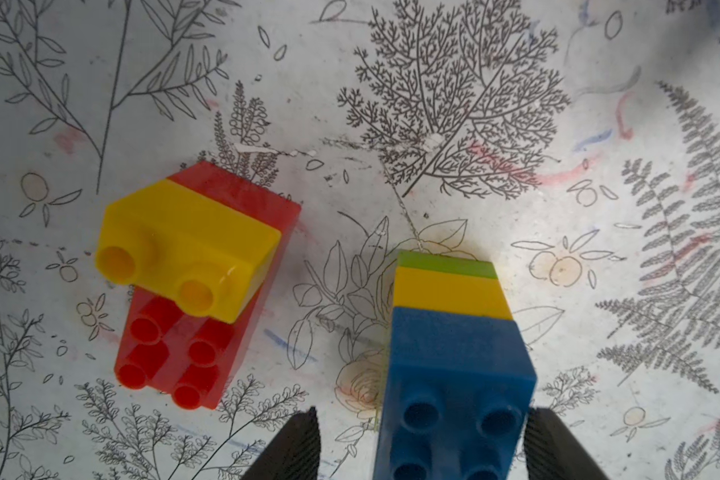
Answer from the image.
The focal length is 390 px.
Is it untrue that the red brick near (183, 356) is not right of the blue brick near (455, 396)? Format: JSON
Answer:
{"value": "no"}
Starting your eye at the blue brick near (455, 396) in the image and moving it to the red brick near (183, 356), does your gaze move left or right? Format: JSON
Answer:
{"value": "left"}
